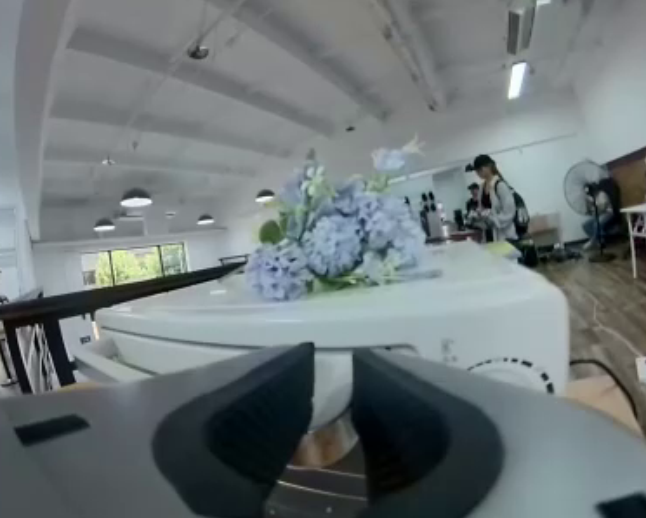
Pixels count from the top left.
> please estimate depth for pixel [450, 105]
Approx. 468.7 centimeters
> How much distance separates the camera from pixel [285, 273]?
Approx. 17.0 centimeters
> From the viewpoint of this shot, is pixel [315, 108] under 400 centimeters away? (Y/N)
N
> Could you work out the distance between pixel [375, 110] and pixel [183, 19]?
Approx. 415.8 centimeters
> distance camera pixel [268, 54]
Approx. 304.4 centimeters
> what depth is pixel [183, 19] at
Approx. 207.3 centimeters
